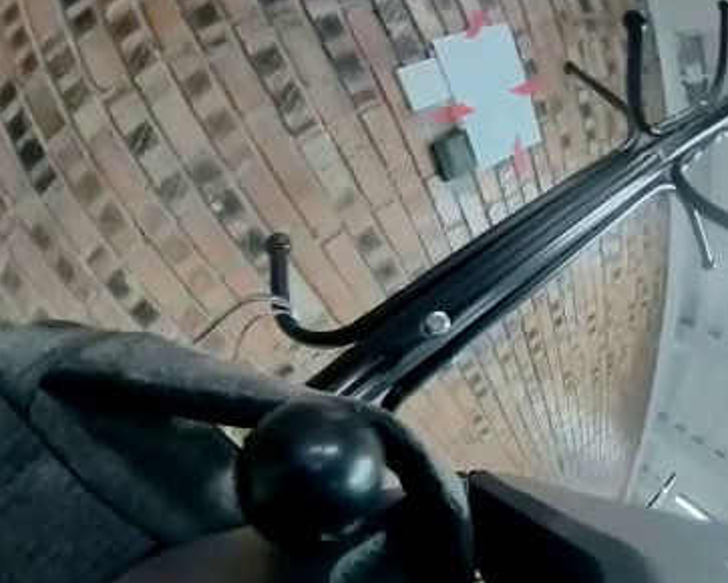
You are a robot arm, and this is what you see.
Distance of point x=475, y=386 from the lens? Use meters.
0.863
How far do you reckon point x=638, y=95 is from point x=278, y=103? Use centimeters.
52.7
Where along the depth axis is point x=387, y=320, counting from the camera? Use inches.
6.8
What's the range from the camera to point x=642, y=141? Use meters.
0.193
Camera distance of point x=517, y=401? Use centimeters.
95.8
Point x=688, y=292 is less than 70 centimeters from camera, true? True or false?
false
